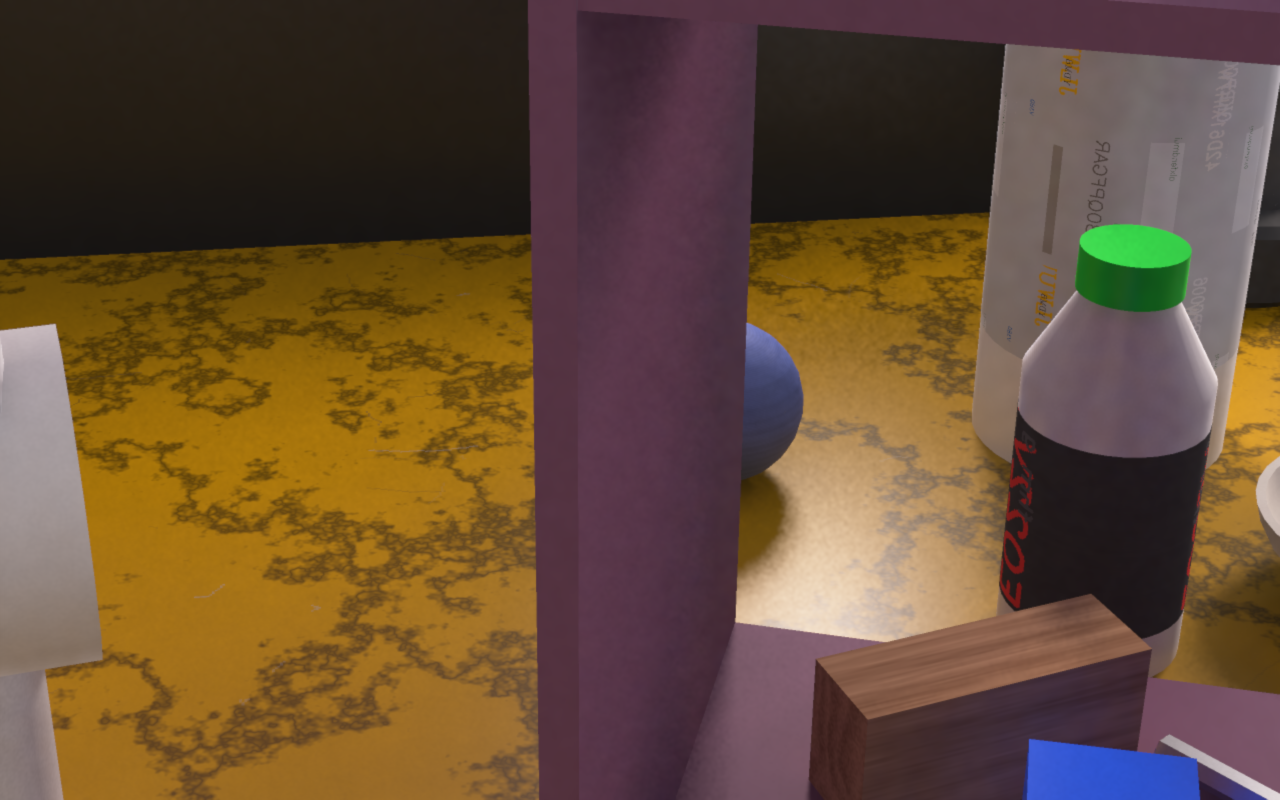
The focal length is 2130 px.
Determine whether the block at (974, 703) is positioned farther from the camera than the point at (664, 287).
yes

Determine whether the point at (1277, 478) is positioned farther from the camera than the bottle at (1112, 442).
yes

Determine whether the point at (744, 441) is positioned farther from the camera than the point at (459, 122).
no

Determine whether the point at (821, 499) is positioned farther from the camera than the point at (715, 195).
yes

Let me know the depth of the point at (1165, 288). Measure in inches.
22.6

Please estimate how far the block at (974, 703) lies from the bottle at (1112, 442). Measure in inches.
3.6

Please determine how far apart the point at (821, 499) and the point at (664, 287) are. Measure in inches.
10.3

